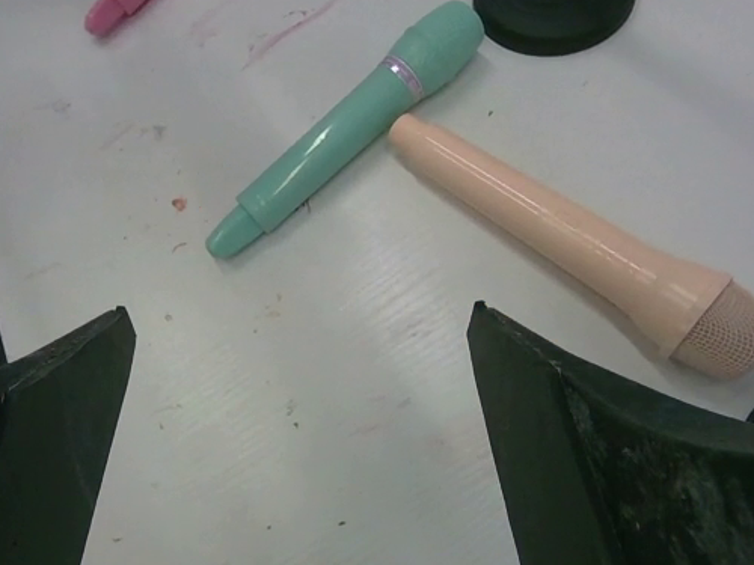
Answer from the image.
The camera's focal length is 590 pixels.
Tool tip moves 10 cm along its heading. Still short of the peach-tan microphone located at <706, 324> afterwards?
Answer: no
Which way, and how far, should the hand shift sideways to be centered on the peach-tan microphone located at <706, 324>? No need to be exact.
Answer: 18 cm to the right
